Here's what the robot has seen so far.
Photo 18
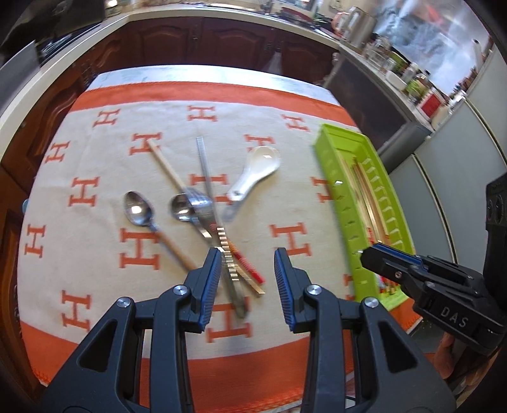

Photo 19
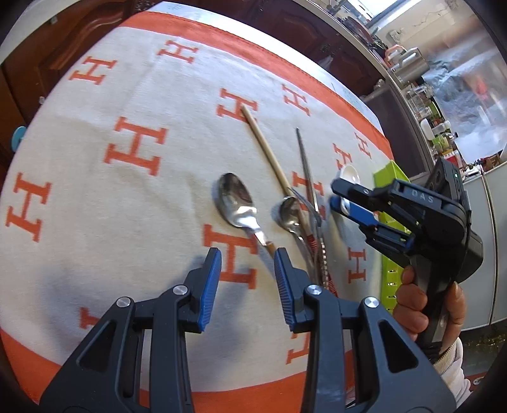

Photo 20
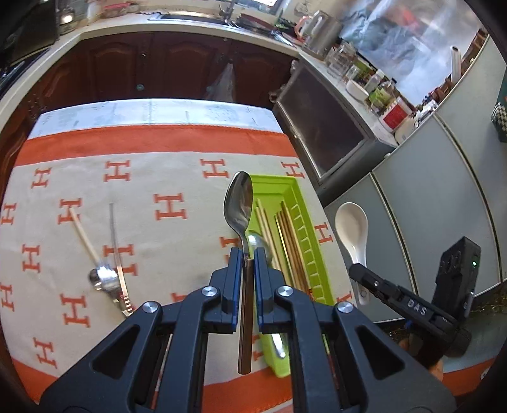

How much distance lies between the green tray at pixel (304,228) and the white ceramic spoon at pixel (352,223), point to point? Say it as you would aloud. Four inches.
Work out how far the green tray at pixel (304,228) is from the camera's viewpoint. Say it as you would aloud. Twelve inches.
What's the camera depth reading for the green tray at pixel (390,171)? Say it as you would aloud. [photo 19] Eleven inches.
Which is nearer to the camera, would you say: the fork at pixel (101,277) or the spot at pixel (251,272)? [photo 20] The spot at pixel (251,272).
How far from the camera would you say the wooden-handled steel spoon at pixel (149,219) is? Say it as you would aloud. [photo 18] Eight inches.
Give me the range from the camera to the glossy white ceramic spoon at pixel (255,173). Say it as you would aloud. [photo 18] Ten inches.
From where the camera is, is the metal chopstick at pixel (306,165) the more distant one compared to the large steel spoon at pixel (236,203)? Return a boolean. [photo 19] True
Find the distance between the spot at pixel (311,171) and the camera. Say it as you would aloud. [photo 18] Twelve inches.
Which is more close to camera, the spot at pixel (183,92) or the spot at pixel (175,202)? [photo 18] The spot at pixel (175,202).
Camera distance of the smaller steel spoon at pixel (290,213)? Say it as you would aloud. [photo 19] Seven inches.
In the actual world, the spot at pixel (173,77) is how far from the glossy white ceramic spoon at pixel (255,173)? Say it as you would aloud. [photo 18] Twelve inches.
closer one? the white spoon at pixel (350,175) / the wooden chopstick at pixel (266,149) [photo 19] The wooden chopstick.
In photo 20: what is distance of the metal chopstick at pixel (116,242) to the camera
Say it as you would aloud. Nine inches.
